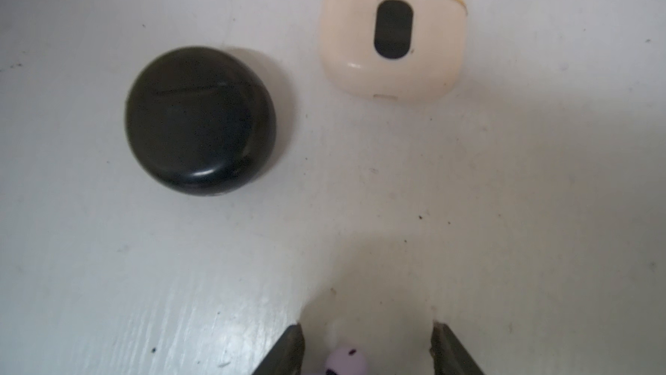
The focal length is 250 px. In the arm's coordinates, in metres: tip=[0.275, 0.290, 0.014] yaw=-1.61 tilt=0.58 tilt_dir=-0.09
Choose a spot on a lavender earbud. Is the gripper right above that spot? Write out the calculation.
Lavender earbud: at (346, 370)
Spot straight below the gripper: (365, 333)
Error right in the image ≈ -0.006 m
Error up in the image ≈ -0.013 m
Image right, in the arm's axes = (cos(yaw), sin(yaw)) = (cos(-1.61), sin(-1.61)) = (-0.039, -0.999)
Image up, in the arm's axes = (-sin(yaw), cos(yaw)) = (0.999, -0.039)
Move = error right * image right + error up * image up = -0.006 * (-0.039, -0.999) + (-0.013) * (0.999, -0.039) = (-0.013, 0.007) m
Goal = tip + move = (0.275, 0.290) + (-0.013, 0.007) = (0.262, 0.297) m
Length of the move = sqrt((-0.013)^2 + 0.007^2) = 0.015 m
Lined up (within 0.02 m)? 0.015 < 0.02, so yes
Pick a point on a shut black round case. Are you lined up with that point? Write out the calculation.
Shut black round case: at (200, 119)
Spot straight below the gripper: (365, 333)
Error right in the image ≈ -0.055 m
Error up in the image ≈ 0.073 m
Image right, in the arm's axes = (cos(yaw), sin(yaw)) = (cos(-1.61), sin(-1.61)) = (-0.039, -0.999)
Image up, in the arm's axes = (-sin(yaw), cos(yaw)) = (0.999, -0.039)
Move = error right * image right + error up * image up = -0.055 * (-0.039, -0.999) + 0.073 * (0.999, -0.039) = (0.075, 0.052) m
Goal = tip + move = (0.275, 0.290) + (0.075, 0.052) = (0.350, 0.342) m
Length of the move = sqrt(0.075^2 + 0.052^2) = 0.091 m
Lined up (within 0.02 m)? 0.091 >= 0.02, so no
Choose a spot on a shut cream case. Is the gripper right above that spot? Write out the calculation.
Shut cream case: at (392, 39)
Spot straight below the gripper: (365, 333)
Error right in the image ≈ 0.009 m
Error up in the image ≈ 0.096 m
Image right, in the arm's axes = (cos(yaw), sin(yaw)) = (cos(-1.61), sin(-1.61)) = (-0.039, -0.999)
Image up, in the arm's axes = (-sin(yaw), cos(yaw)) = (0.999, -0.039)
Move = error right * image right + error up * image up = 0.009 * (-0.039, -0.999) + 0.096 * (0.999, -0.039) = (0.096, -0.013) m
Goal = tip + move = (0.275, 0.290) + (0.096, -0.013) = (0.371, 0.277) m
Length of the move = sqrt(0.096^2 + (-0.013)^2) = 0.097 m
Lined up (within 0.02 m)? 0.097 >= 0.02, so no
